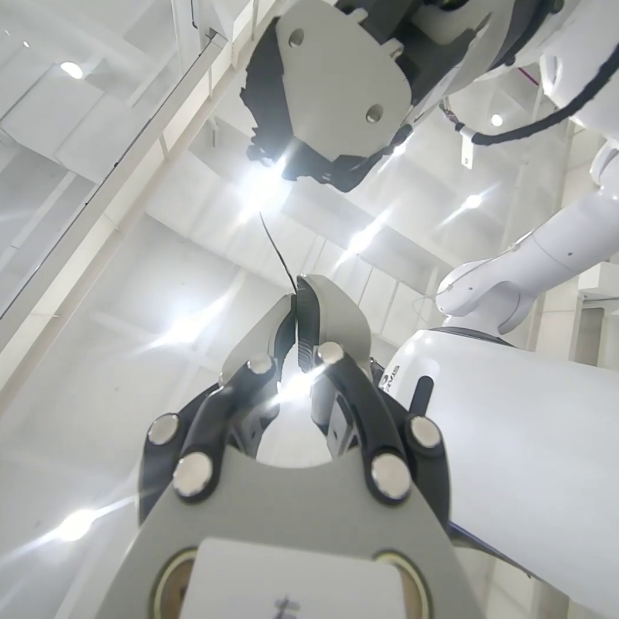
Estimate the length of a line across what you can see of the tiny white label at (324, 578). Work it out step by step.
Actual size ≈ 3.6 cm
Edges: (191, 578), (400, 578)
Apparent size = 400 - 191 = 209 px
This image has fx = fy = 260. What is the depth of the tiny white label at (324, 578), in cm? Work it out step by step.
Distance = focal length · actual size / apparent size = 260 · 3.6 / 209 = 4.5 cm
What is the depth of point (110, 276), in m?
4.718
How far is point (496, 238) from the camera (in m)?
5.164
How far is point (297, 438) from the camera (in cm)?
441.0
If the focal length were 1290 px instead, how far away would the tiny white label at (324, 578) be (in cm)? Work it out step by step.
Distance = focal length · actual size / apparent size = 1290 · 3.6 / 209 = 22.2 cm
